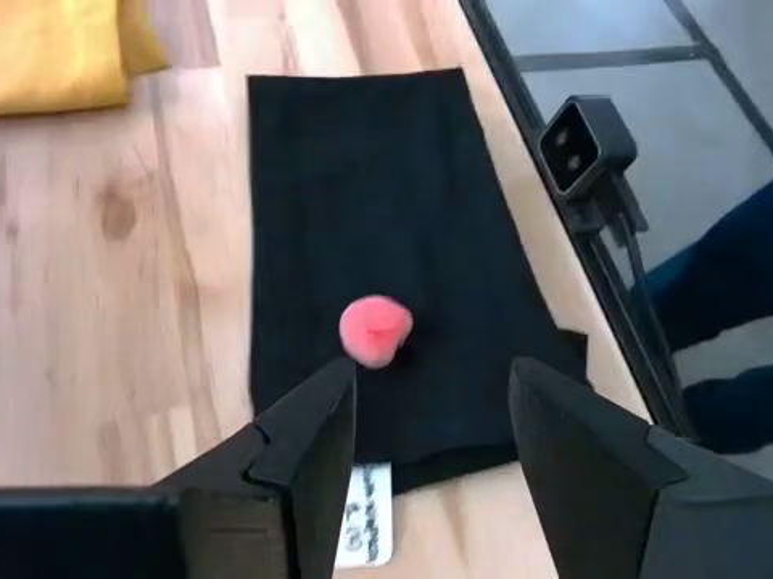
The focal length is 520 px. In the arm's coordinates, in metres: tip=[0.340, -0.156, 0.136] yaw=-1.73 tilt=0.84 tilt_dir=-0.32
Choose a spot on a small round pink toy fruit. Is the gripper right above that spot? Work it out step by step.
Small round pink toy fruit: pixel (376, 327)
Where the gripper would land: (364, 481)
Gap right in the picture ≈ 0.001 m
Gap up in the picture ≈ 0.064 m
Picture right, in the arm's axes = (cos(yaw), sin(yaw)) = (cos(-1.73), sin(-1.73)) = (-0.159, -0.987)
Picture up, in the arm's axes = (-sin(yaw), cos(yaw)) = (0.987, -0.159)
Move = gap right × picture right + gap up × picture up = 0.001 × (-0.159, -0.987) + 0.064 × (0.987, -0.159) = (0.063, -0.011) m
Target = tip + move = (0.340, -0.156) + (0.063, -0.011) = (0.403, -0.167) m
Length of the move = √(0.063² + (-0.011)²) = 0.064 m
Lined up (within 0.02 m)? 0.064 ≥ 0.02, so no
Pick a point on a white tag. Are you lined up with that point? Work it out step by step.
White tag: pixel (364, 544)
Where the gripper would land: (364, 481)
Gap right in the picture ≈ 0.002 m
Gap up in the picture ≈ -0.026 m
Picture right, in the arm's axes = (cos(yaw), sin(yaw)) = (cos(-1.73), sin(-1.73)) = (-0.159, -0.987)
Picture up, in the arm's axes = (-sin(yaw), cos(yaw)) = (0.987, -0.159)
Move = gap right × picture right + gap up × picture up = 0.002 × (-0.159, -0.987) + (-0.026) × (0.987, -0.159) = (-0.026, 0.002) m
Target = tip + move = (0.340, -0.156) + (-0.026, 0.002) = (0.314, -0.154) m
Length of the move = √((-0.026)² + 0.002²) = 0.026 m
Lined up (within 0.02 m)? 0.026 ≥ 0.02, so no
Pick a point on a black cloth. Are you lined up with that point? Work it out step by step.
Black cloth: pixel (379, 203)
Where the gripper would land: (364, 481)
Gap right in the picture ≈ 0.004 m
Gap up in the picture ≈ 0.151 m
Picture right, in the arm's axes = (cos(yaw), sin(yaw)) = (cos(-1.73), sin(-1.73)) = (-0.159, -0.987)
Picture up, in the arm's axes = (-sin(yaw), cos(yaw)) = (0.987, -0.159)
Move = gap right × picture right + gap up × picture up = 0.004 × (-0.159, -0.987) + 0.151 × (0.987, -0.159) = (0.148, -0.028) m
Target = tip + move = (0.340, -0.156) + (0.148, -0.028) = (0.488, -0.184) m
Length of the move = √(0.148² + (-0.028)²) = 0.151 m
Lined up (within 0.02 m)? 0.151 ≥ 0.02, so no
